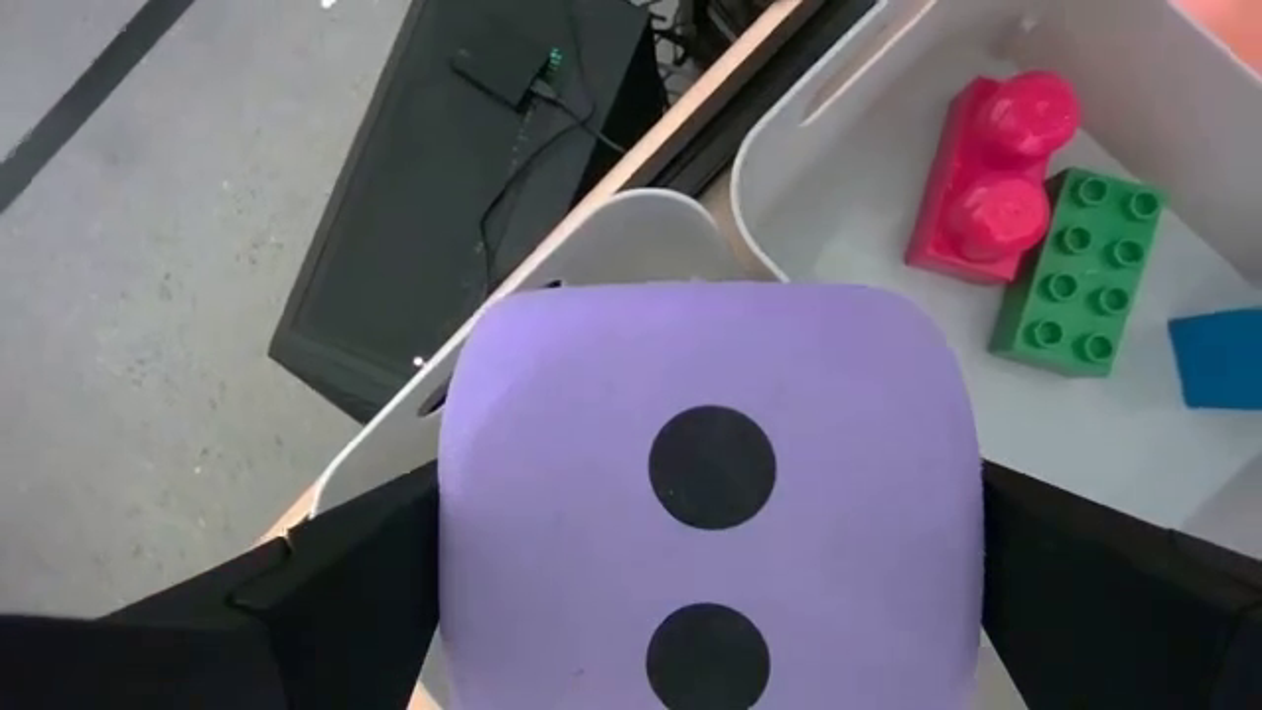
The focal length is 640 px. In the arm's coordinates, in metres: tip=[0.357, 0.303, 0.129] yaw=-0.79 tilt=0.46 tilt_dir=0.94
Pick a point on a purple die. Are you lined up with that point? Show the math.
Purple die: pixel (710, 494)
Going straight down, the gripper lands at: (695, 472)
Offset right in the picture ≈ 0.002 m
Offset up in the picture ≈ -0.001 m
Picture right, in the arm's axes = (cos(yaw), sin(yaw)) = (cos(-0.79), sin(-0.79)) = (0.704, -0.710)
Picture up, in the arm's axes = (-sin(yaw), cos(yaw)) = (0.710, 0.704)
Move = offset right · picture right + offset up · picture up = 0.002 · (0.704, -0.710) + (-0.001) · (0.710, 0.704) = (0.001, -0.002) m
Target = tip + move = (0.357, 0.303) + (0.001, -0.002) = (0.358, 0.301) m
Length of the move = √(0.001² + (-0.002)²) = 0.002 m
Lined up (within 0.02 m)? 0.002 < 0.02, so yes
